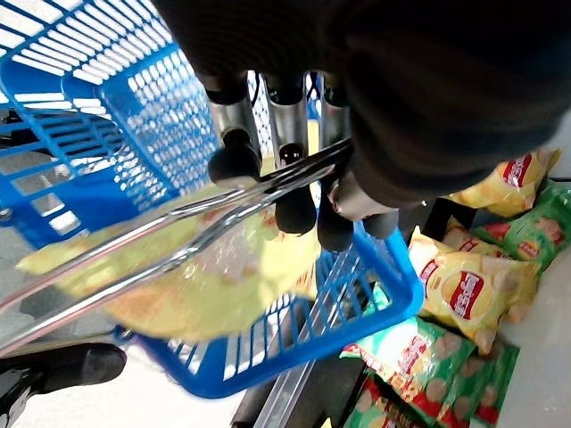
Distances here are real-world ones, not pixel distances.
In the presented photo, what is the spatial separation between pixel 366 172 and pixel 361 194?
1.6 cm

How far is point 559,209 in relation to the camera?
572 mm

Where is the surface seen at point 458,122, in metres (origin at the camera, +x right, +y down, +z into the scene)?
(0.030, -0.019, 0.051)

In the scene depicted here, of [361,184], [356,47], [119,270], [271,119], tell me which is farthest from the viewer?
[119,270]

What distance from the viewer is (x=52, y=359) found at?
1.553ft

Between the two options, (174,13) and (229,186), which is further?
(229,186)

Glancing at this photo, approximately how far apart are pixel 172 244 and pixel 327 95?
0.546 feet

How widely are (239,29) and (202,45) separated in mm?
12

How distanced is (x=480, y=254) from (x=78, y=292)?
709 mm

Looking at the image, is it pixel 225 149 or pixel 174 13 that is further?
pixel 225 149

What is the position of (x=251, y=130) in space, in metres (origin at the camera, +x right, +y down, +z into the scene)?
(-0.016, -0.040, 0.113)

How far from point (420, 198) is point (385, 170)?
0.014 m

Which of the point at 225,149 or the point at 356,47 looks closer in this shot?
the point at 356,47

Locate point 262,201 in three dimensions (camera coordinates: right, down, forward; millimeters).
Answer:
(-12, -12, 117)

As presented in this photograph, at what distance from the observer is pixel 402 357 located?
547mm

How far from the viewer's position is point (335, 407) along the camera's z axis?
0.606m

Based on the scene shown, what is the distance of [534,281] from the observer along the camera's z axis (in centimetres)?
57.0

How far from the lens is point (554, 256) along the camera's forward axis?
578mm

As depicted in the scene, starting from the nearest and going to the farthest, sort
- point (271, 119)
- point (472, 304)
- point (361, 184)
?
1. point (361, 184)
2. point (271, 119)
3. point (472, 304)

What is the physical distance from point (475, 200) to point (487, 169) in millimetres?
705

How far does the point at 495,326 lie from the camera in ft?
1.761

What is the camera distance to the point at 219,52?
70mm

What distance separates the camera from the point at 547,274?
589mm
